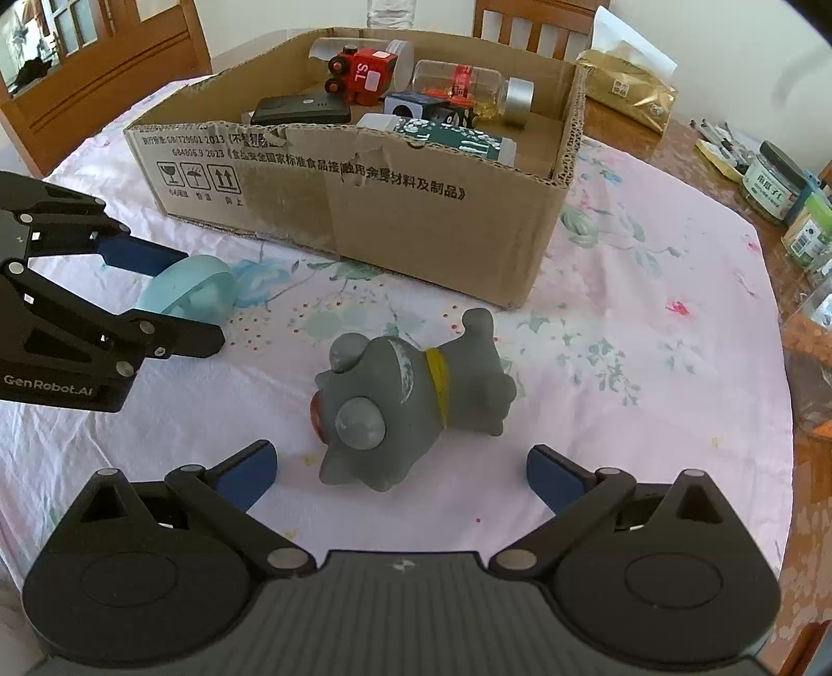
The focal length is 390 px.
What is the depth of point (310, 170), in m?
0.151
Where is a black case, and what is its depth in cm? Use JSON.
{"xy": [322, 108], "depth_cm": 21.6}
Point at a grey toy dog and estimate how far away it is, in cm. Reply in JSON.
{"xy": [385, 400], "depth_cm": 12.2}
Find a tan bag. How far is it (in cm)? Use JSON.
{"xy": [616, 83], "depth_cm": 31.7}
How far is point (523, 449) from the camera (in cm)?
15.3
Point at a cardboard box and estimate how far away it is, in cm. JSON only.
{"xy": [446, 217], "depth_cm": 14.7}
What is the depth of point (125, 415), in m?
0.155
